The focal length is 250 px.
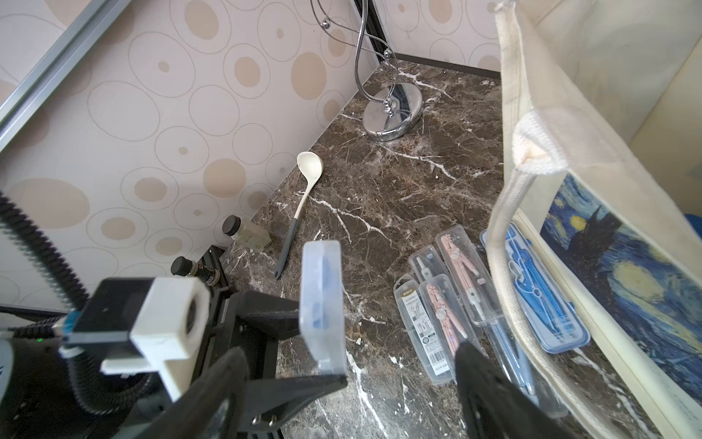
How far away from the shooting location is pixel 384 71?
66.1cm

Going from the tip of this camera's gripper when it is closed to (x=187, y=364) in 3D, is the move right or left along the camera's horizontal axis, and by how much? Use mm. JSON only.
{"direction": "left", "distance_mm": 88}

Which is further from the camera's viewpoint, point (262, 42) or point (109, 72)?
point (262, 42)

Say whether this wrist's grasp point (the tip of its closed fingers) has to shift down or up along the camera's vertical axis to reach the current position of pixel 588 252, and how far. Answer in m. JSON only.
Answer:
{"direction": "up", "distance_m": 0.022}

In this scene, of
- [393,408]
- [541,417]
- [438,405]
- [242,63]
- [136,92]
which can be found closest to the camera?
[541,417]

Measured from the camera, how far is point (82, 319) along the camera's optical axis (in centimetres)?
10.8

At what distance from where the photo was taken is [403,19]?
0.590 m

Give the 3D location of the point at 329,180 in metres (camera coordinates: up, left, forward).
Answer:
(0.085, 0.049, 0.591)

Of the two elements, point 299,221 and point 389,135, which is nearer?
point 389,135

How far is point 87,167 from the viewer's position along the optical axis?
1.577ft

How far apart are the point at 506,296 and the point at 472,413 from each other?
172 mm

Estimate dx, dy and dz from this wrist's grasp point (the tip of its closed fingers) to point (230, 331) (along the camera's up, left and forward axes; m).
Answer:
(-0.027, 0.089, 0.085)

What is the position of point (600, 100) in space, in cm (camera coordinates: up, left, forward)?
(10.3, -23.7, 23.1)

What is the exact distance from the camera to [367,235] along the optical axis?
1.566 ft

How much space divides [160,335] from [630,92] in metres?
0.385

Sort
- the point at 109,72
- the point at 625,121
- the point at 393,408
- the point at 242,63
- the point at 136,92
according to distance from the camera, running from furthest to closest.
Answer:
the point at 242,63
the point at 136,92
the point at 109,72
the point at 393,408
the point at 625,121

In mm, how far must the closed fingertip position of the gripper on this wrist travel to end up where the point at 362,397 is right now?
335

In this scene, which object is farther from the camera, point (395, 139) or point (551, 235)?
point (395, 139)

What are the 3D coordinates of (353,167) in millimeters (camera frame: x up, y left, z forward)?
(110, -8, 571)

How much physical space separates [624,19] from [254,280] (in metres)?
0.643

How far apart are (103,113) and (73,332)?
0.541 metres

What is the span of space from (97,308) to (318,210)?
46.3 centimetres

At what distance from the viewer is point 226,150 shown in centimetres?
61.5

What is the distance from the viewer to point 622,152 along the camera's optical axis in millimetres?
121

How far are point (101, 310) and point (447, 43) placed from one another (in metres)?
0.683

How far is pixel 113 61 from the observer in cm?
43.2

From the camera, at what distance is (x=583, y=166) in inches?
4.41
